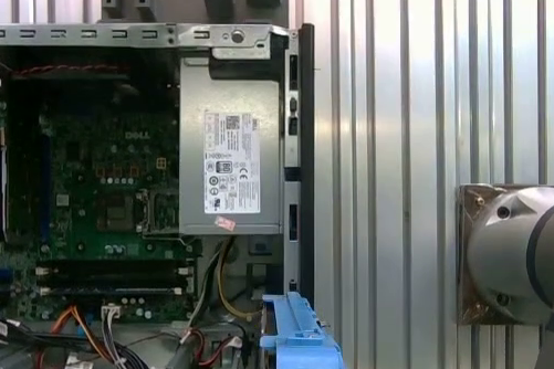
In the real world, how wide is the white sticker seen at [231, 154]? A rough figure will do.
About 4 centimetres.

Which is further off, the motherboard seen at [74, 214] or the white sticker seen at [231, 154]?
The motherboard.

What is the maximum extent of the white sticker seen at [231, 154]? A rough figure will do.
About 8 centimetres.

